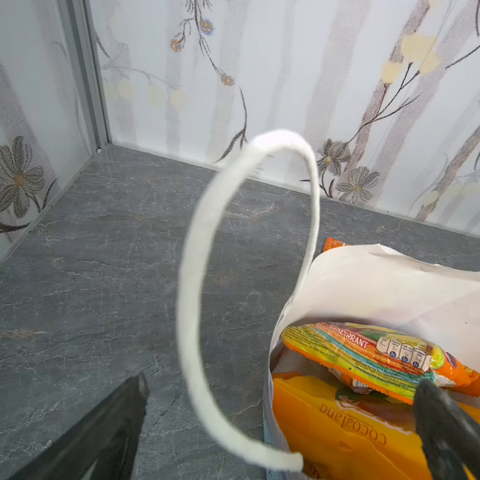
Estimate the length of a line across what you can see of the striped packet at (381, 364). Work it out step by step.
Real span ≈ 4.8 cm
Edge pixels: (375, 390), (391, 330)
Span in the image = √((391 − 375)² + (390 − 330)²) = 62 px
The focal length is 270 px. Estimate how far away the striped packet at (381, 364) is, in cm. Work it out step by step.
Depth = focal length × real span ÷ span in the image = 270 × 4.8 ÷ 62 = 20.9 cm
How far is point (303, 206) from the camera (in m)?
0.612
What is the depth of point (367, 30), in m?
0.475
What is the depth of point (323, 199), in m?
0.655
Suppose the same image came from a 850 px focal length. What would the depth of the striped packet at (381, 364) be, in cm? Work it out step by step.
Depth = focal length × real span ÷ span in the image = 850 × 4.8 ÷ 62 = 65.8 cm
